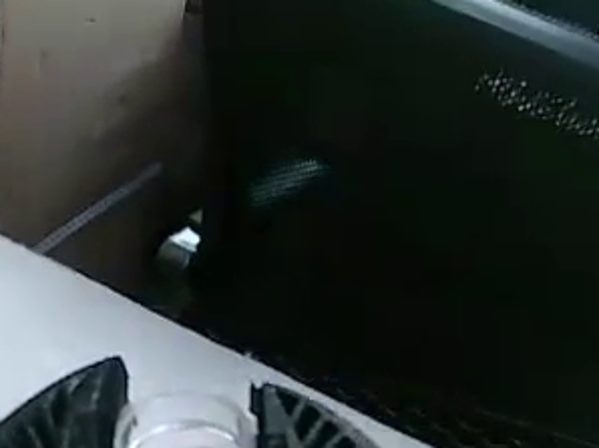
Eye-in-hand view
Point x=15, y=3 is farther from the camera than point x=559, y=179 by 83.4 cm.
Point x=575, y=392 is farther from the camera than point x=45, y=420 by 50.8 cm.
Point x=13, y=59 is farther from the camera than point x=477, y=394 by 74.9 cm.
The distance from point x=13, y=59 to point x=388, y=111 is 100.1 cm.
